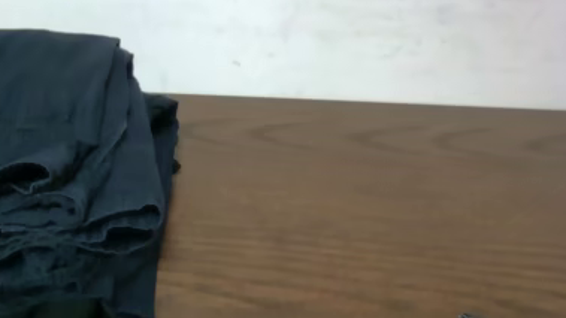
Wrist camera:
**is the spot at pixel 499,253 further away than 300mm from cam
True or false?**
True.

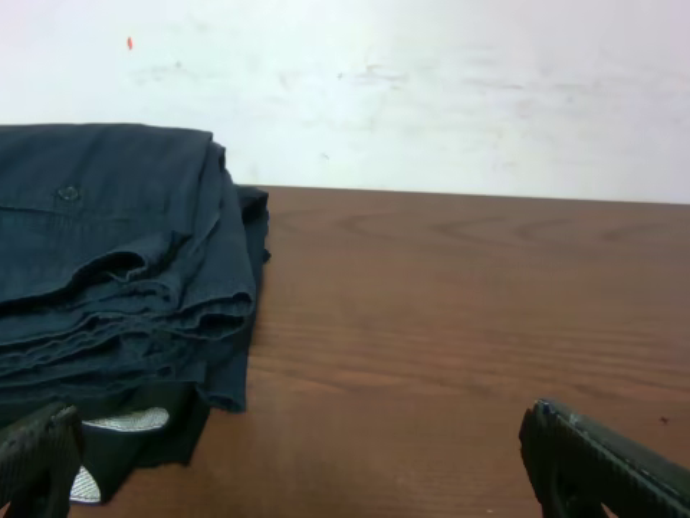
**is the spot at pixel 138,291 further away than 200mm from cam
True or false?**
True.

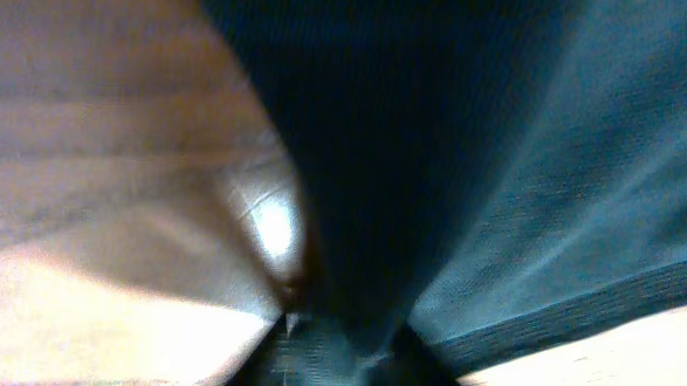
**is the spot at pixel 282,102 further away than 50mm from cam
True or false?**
True.

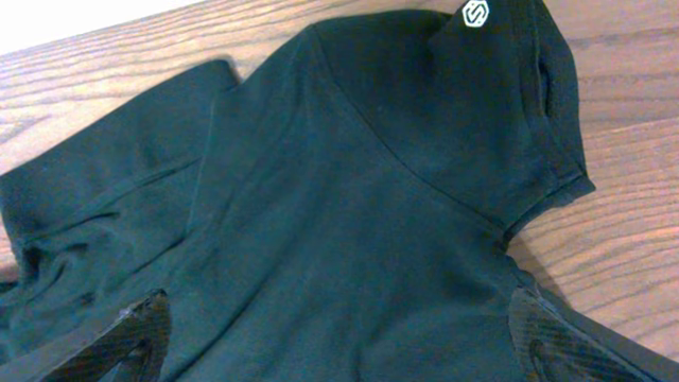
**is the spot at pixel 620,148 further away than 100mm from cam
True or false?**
True.

